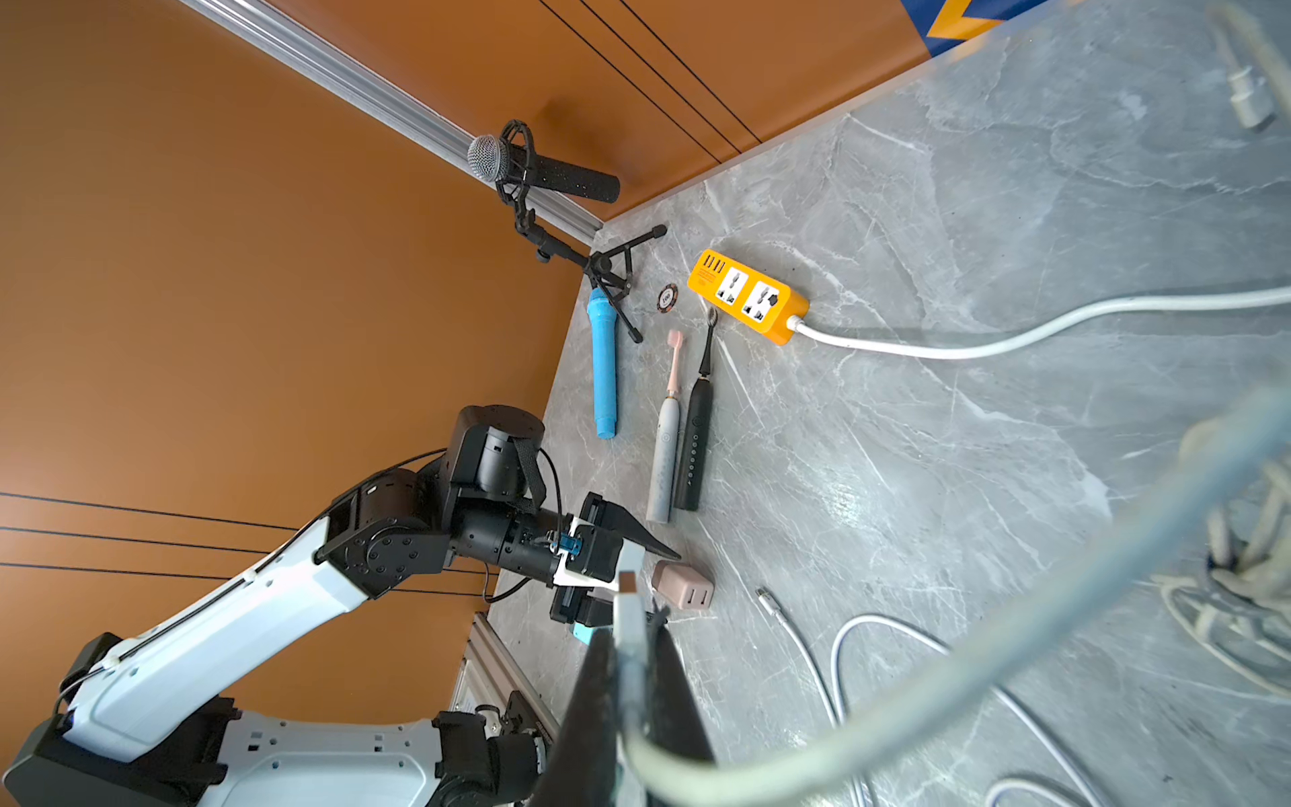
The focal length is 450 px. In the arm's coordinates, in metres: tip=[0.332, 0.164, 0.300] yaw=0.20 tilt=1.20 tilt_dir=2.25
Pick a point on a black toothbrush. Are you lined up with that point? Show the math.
Black toothbrush: pixel (692, 452)
Spot straight below the gripper: (1028, 665)
Gap right in the image ≈ -0.225 m
Gap up in the image ≈ 0.185 m
Image right, in the arm's axes = (cos(yaw), sin(yaw)) = (cos(0.20), sin(0.20)) = (0.980, 0.199)
Image up, in the arm's axes = (-sin(yaw), cos(yaw)) = (-0.199, 0.980)
Move = gap right · image right + gap up · image up = -0.225 · (0.980, 0.199) + 0.185 · (-0.199, 0.980) = (-0.257, 0.137) m
New position = tip + move = (0.332, 0.164) + (-0.257, 0.137) = (0.075, 0.301) m
Length of the move = √((-0.257)² + 0.137²) = 0.291 m
Lined up (within 0.02 m)? 0.291 ≥ 0.02, so no
